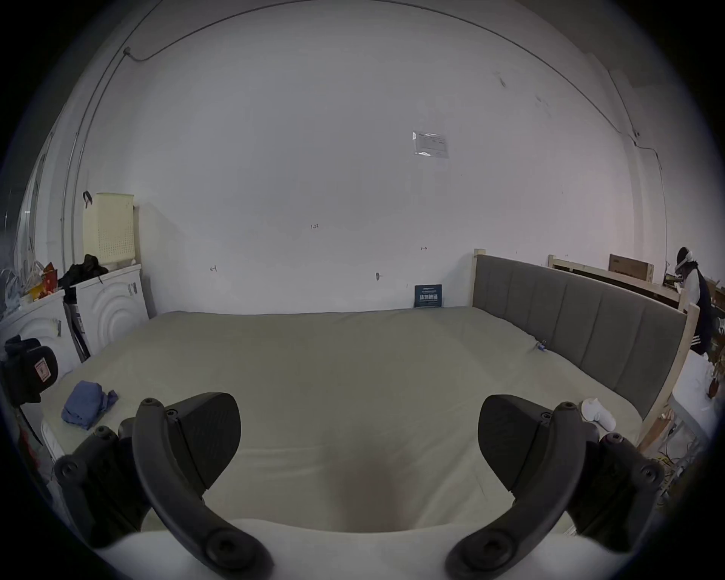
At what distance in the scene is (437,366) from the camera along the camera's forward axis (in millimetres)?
617

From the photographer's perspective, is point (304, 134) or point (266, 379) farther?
point (304, 134)

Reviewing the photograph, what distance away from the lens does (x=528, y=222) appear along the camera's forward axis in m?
1.21

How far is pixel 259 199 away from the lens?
1022 mm

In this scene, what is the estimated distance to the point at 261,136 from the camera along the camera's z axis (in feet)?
3.05

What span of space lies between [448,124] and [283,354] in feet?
5.02

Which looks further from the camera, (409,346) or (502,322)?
(502,322)

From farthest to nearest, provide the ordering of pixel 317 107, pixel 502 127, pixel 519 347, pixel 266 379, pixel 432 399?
pixel 502 127
pixel 317 107
pixel 519 347
pixel 266 379
pixel 432 399

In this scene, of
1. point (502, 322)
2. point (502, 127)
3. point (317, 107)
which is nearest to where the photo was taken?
point (502, 322)

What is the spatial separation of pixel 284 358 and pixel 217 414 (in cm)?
67.3

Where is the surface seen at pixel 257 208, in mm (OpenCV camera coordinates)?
(-578, -451, 1032)

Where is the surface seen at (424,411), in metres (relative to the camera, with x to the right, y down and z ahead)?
(0.147, 0.286, 0.445)

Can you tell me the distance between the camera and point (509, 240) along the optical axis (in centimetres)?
122.6

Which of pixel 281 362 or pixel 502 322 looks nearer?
pixel 281 362

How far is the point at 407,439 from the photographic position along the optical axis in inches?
14.62

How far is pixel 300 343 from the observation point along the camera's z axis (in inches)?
31.31

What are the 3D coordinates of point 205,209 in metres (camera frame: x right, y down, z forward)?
(-0.931, -0.477, 0.989)

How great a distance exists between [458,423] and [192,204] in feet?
5.26

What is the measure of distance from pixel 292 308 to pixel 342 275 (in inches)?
13.57

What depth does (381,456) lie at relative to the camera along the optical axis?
33.2cm

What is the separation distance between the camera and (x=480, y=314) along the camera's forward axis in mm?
982

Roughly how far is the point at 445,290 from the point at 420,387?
33.26 inches

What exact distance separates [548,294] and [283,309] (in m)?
1.29
